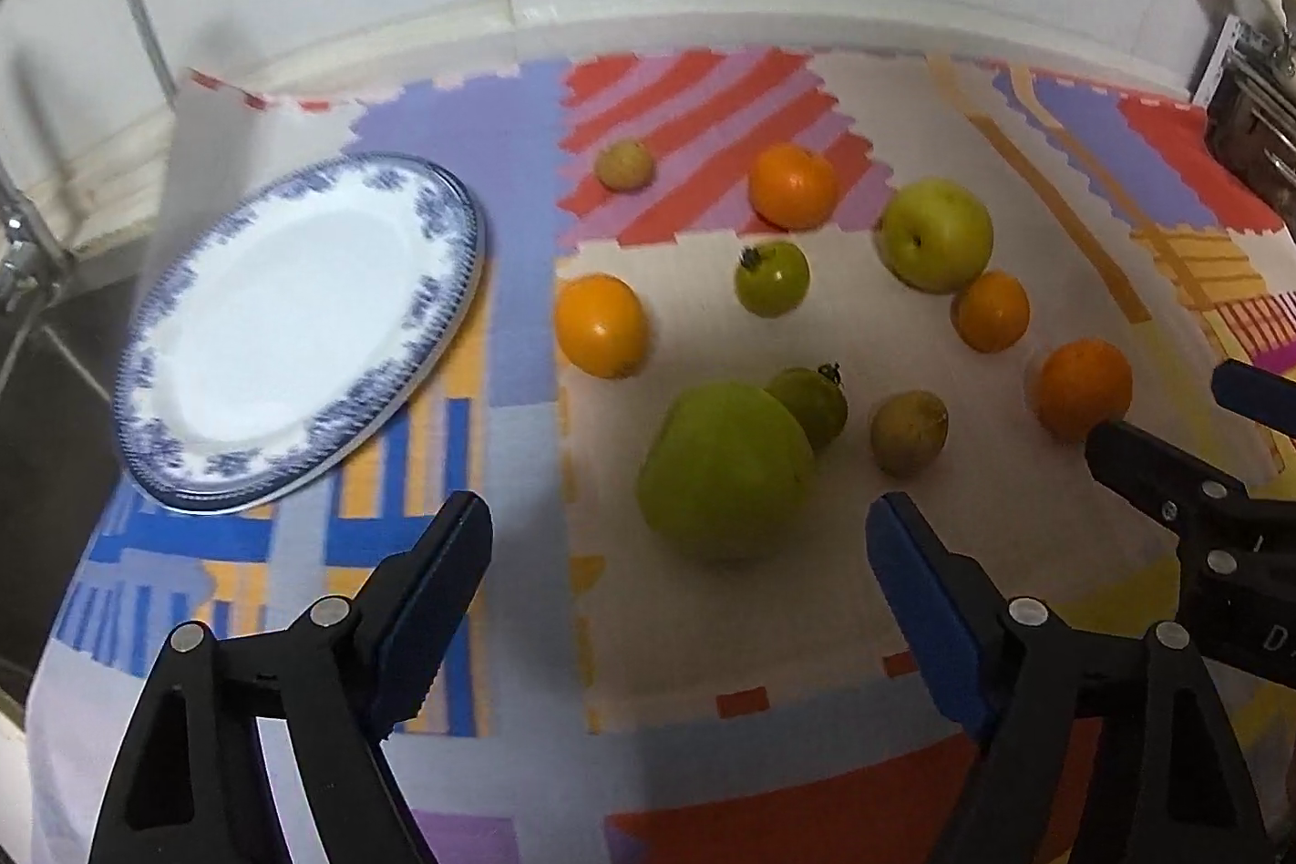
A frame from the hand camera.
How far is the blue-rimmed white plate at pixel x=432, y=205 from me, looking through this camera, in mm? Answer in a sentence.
The blue-rimmed white plate at pixel x=432, y=205 sits 251 millimeters from the camera.
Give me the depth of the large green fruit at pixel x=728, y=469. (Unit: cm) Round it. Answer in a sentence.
The large green fruit at pixel x=728, y=469 lies at roughly 14 centimeters from the camera.
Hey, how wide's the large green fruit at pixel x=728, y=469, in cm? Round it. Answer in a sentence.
The large green fruit at pixel x=728, y=469 is roughly 4 centimeters across.
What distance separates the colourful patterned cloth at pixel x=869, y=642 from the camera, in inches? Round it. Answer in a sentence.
Seen from the camera, the colourful patterned cloth at pixel x=869, y=642 lies at a depth of 6 inches.
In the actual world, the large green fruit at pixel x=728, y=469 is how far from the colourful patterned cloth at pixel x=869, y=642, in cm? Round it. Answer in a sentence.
The distance separating the large green fruit at pixel x=728, y=469 and the colourful patterned cloth at pixel x=869, y=642 is roughly 7 centimeters.
